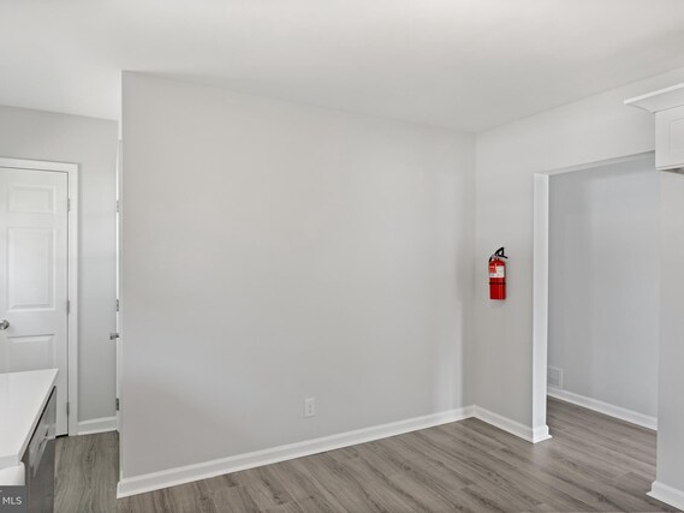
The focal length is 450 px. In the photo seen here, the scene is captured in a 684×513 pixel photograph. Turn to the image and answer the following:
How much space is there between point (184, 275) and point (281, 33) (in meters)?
1.55

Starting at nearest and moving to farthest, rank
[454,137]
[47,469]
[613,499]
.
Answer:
[47,469]
[613,499]
[454,137]

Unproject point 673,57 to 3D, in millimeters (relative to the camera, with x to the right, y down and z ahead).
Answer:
(1850, -1114, 2565)

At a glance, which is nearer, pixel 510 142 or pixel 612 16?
pixel 612 16

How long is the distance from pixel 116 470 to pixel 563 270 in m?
4.25

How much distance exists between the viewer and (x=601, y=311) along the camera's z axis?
4214 mm

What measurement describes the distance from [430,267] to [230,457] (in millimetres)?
2146

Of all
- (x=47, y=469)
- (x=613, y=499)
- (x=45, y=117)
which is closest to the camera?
(x=47, y=469)

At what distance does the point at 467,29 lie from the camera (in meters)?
2.21

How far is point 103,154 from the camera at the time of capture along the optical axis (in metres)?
3.58

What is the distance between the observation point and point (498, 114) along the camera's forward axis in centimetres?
356

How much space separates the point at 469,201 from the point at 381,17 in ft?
7.46

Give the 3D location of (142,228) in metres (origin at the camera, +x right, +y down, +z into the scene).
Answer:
(-1.23, -0.17, 2.72)

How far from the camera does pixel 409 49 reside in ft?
7.96

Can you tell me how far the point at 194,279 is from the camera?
2876mm

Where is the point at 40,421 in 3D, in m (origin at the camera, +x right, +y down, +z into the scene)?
(-1.12, 0.61, 1.64)

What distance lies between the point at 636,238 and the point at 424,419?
2.42 m

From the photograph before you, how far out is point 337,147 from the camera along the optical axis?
134 inches

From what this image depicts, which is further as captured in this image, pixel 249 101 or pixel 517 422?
pixel 517 422

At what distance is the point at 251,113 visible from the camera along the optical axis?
3058mm

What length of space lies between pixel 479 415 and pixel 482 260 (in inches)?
54.1

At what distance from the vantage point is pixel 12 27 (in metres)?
2.14

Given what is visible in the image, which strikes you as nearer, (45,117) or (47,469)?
(47,469)
